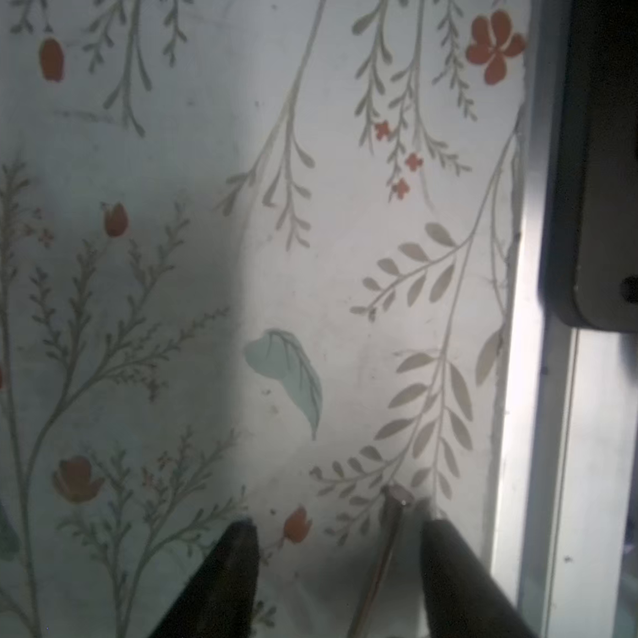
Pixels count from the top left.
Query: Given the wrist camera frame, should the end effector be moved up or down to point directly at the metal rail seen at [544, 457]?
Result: up
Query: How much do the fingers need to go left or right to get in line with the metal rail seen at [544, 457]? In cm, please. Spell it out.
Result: six centimetres right
